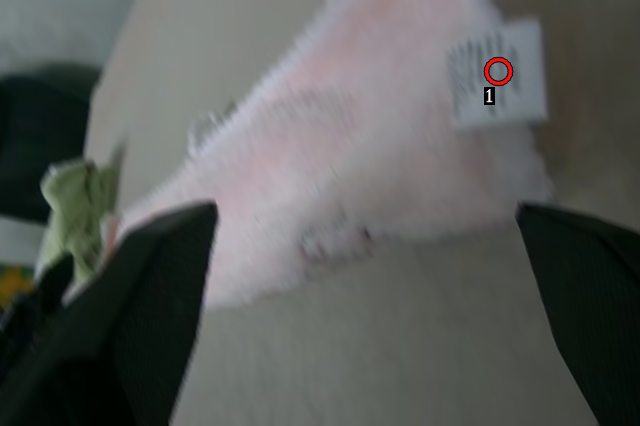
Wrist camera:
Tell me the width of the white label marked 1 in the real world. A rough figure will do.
around 2 centimeters
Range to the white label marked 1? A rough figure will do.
around 10 centimeters
